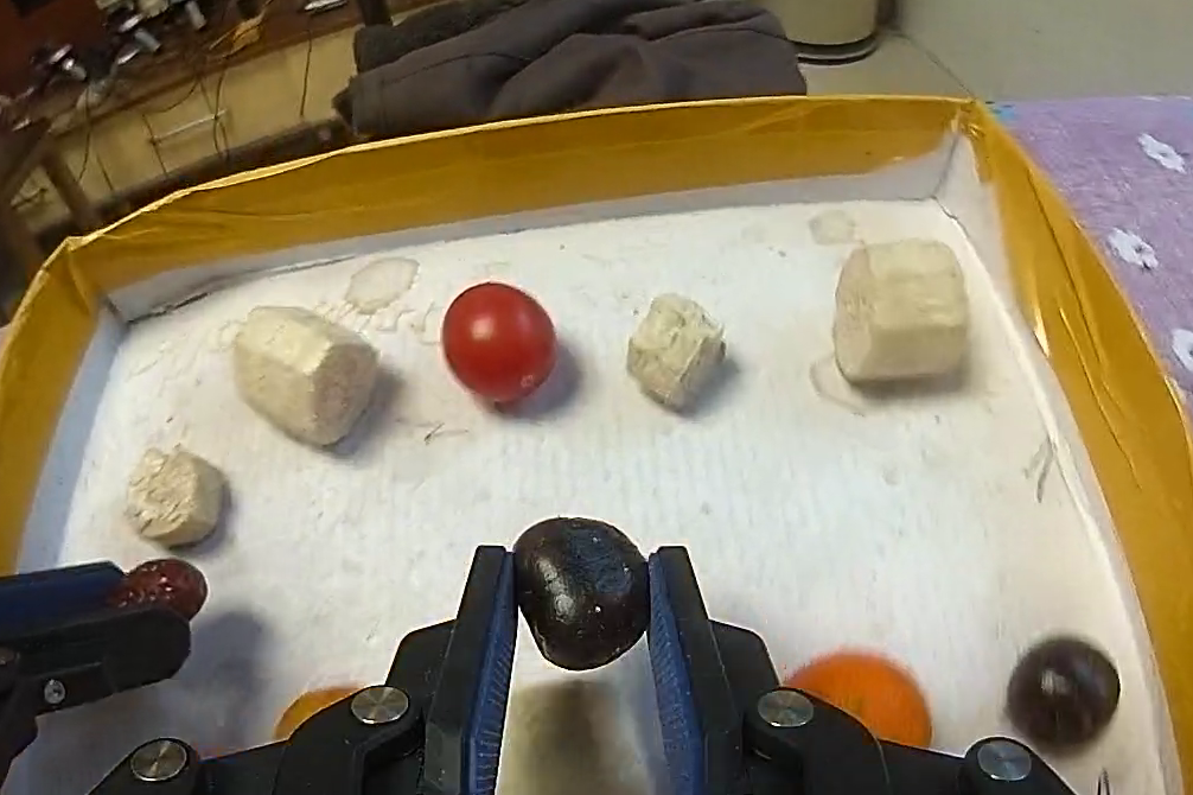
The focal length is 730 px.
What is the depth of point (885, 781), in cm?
6.3
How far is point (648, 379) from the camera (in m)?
0.182
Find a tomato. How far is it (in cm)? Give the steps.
Position in the image: (498, 342)
Edges: (454, 299), (541, 386)
Size in pixels = √((541 − 454)² + (386 − 299)²) = 123 px
True size ≈ 3.2 cm
Distance from the camera = focal length × true size / size in pixels = 730 × 3.2 / 123 = 19.0 cm
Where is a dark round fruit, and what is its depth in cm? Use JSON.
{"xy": [585, 591], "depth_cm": 11.2}
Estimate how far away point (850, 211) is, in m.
0.222
